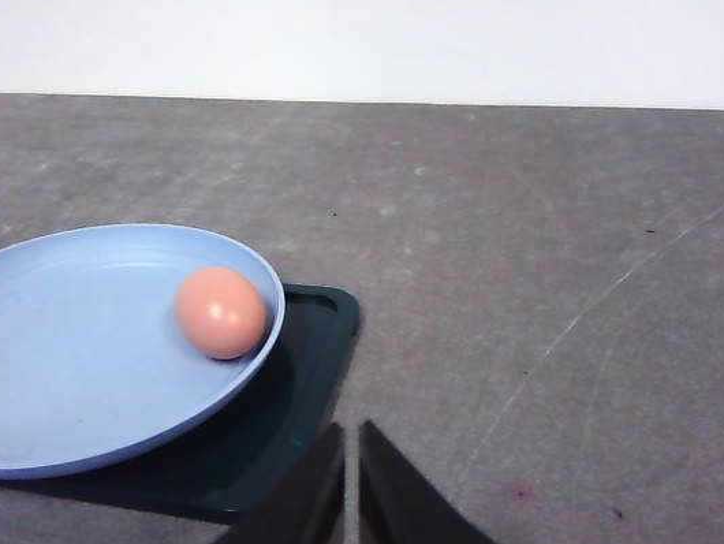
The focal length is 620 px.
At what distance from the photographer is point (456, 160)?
21.96 inches

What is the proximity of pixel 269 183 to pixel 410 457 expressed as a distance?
0.32 meters

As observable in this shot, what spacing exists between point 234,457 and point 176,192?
1.003 feet

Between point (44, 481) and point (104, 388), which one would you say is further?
point (104, 388)

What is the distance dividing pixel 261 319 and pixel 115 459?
95mm

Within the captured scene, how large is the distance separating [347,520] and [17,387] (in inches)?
9.84

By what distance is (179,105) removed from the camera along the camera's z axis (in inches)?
28.10

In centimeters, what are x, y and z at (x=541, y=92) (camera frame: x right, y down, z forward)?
(19.2, -19.2, 67.4)

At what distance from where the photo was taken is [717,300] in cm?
36.7

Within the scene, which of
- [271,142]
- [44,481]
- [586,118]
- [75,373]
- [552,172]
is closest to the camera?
[44,481]

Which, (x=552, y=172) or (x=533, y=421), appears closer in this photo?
(x=533, y=421)

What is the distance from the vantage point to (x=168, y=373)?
306 mm

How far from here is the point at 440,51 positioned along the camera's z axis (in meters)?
0.67

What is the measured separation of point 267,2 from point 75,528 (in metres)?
0.58

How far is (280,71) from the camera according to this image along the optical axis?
703mm

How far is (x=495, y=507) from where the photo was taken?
24.5 centimetres

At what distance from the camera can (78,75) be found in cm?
74.2

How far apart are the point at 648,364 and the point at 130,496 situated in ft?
0.83

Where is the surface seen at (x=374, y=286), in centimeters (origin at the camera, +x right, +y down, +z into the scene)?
(0.8, 0.9, 38.5)

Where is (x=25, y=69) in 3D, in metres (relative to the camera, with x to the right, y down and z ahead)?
(-0.404, -0.243, 0.746)

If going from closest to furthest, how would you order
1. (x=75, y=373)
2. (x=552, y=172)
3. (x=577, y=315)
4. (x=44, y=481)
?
1. (x=44, y=481)
2. (x=75, y=373)
3. (x=577, y=315)
4. (x=552, y=172)

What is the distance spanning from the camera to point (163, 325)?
339 millimetres
